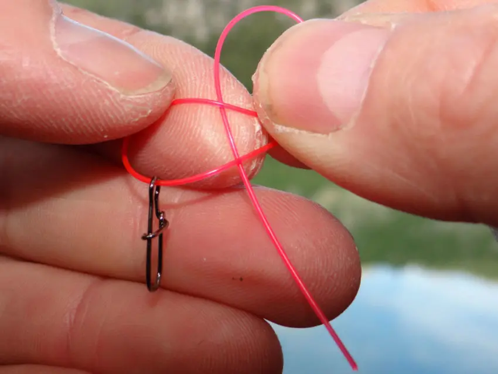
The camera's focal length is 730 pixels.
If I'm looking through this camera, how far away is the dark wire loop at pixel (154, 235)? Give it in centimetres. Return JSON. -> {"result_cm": 9.4}
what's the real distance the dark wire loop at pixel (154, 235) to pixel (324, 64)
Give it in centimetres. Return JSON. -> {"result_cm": 3.1}
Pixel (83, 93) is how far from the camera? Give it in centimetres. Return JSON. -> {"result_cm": 8.6}
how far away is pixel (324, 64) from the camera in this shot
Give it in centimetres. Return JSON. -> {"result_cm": 8.3}
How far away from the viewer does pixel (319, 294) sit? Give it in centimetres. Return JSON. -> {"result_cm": 9.6}
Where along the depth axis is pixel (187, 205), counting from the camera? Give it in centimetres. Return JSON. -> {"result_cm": 10.1}
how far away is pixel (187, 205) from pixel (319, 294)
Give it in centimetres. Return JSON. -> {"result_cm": 2.2}
